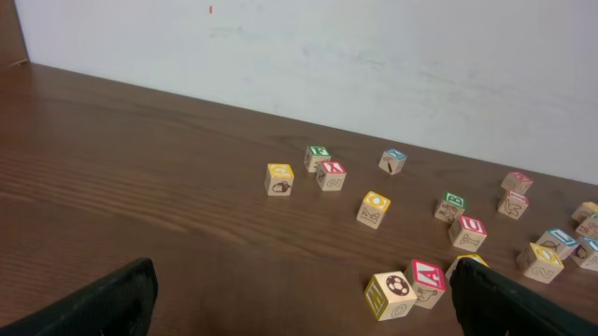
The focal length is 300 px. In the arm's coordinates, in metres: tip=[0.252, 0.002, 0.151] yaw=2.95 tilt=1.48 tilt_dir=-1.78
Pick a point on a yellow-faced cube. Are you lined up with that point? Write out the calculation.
Yellow-faced cube: pixel (377, 203)
Going straight down, the gripper lands: below the picture
Gap right in the picture: about 0.122 m
Gap up in the picture: about 0.231 m
Picture right, in the arm's axes = (cos(yaw), sin(yaw)) = (cos(2.95), sin(2.95)) = (-0.982, 0.190)
Picture up, in the arm's axes = (-sin(yaw), cos(yaw)) = (-0.190, -0.982)
Move = gap right * picture right + gap up * picture up = 0.122 * (-0.982, 0.190) + 0.231 * (-0.190, -0.982) = (-0.164, -0.204) m
New position = tip + move = (0.252, 0.002) + (-0.164, -0.204) = (0.088, -0.202) m
Distance to move = sqrt((-0.164)^2 + (-0.204)^2) = 0.262 m
Lined up (within 0.02 m)? 0.262 >= 0.02, so no
